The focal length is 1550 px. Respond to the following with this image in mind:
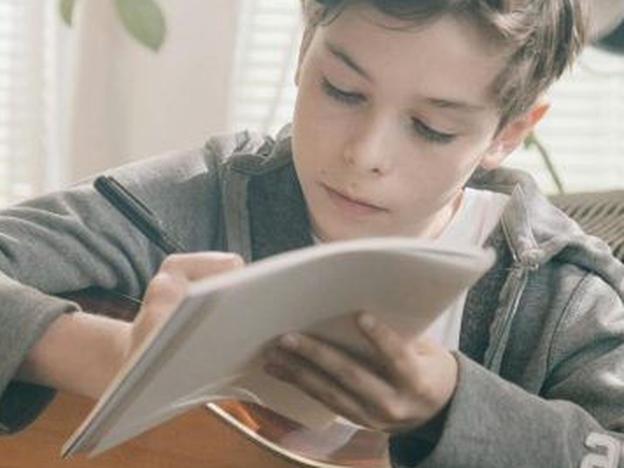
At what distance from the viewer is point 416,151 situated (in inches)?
47.4

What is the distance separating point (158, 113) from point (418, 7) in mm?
1258

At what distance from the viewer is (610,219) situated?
1.54 meters

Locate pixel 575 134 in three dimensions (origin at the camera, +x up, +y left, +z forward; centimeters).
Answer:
(17, -45, 267)

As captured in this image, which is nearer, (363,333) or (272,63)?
(363,333)

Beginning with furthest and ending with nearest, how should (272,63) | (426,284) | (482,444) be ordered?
(272,63) → (482,444) → (426,284)

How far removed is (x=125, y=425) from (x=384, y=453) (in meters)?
0.30

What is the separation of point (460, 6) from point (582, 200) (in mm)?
450

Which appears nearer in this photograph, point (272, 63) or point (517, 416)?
point (517, 416)

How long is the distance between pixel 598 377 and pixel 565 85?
1.48 m

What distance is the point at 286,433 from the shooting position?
3.80 ft

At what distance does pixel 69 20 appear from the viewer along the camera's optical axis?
7.09 ft

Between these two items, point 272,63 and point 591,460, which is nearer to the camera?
point 591,460

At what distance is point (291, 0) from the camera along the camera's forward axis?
2.48m

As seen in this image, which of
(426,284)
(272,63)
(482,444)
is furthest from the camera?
(272,63)

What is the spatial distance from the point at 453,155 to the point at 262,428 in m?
0.26

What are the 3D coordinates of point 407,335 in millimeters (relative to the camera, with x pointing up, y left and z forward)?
(-64, -60, 980)

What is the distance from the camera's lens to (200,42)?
2.40 m

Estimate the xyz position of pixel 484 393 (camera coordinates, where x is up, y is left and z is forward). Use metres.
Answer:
(-0.11, -0.12, 1.09)

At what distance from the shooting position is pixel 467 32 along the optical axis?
120 centimetres

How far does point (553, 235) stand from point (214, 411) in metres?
0.34

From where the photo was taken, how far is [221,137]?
1.42 metres

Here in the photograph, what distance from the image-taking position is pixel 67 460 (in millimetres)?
1128
